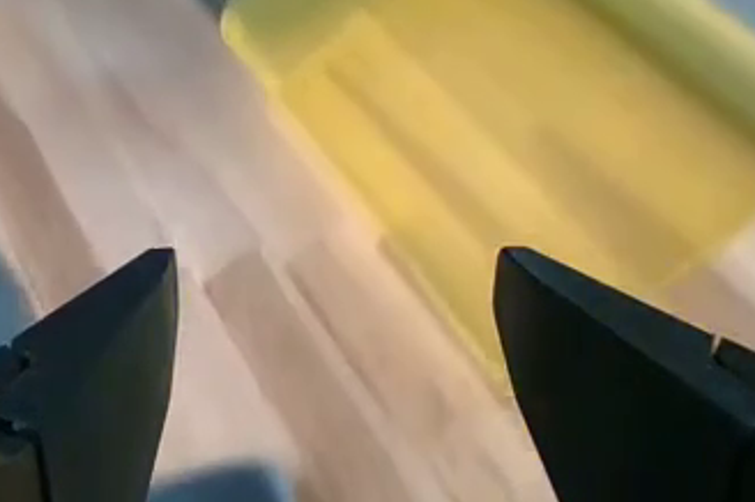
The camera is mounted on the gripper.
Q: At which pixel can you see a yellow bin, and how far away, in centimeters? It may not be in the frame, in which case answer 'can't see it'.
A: (542, 125), 41.5cm
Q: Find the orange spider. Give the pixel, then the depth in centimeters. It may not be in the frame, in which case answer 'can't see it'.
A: can't see it
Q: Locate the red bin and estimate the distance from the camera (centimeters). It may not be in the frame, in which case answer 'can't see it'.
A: can't see it
